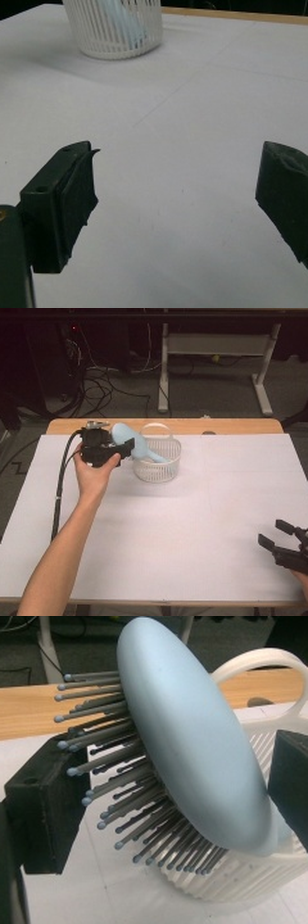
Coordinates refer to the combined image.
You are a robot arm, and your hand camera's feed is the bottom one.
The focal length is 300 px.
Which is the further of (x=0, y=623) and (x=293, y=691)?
(x=0, y=623)

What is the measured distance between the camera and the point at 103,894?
8.00 inches

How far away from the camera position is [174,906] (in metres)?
0.206

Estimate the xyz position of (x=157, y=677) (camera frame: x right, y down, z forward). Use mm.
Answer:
(1, -27, 90)

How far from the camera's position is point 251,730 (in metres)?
0.206

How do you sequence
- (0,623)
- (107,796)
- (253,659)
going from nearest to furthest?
(253,659)
(107,796)
(0,623)

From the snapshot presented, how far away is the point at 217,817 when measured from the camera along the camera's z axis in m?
0.087

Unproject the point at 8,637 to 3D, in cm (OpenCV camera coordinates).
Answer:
(-71.3, -65.3, 150.7)

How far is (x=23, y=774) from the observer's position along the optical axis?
80 millimetres

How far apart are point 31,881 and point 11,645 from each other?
1.556 m

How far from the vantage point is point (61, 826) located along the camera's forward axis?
84 mm

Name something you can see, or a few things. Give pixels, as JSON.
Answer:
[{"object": "blue hairbrush", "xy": [197, 756]}]

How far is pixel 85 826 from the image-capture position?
0.761ft

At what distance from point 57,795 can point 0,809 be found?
0.014 meters

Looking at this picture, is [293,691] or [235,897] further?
[293,691]

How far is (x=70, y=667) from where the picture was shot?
1.448 m

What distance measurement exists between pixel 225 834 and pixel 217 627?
2244 mm

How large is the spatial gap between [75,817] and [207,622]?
2.288 meters
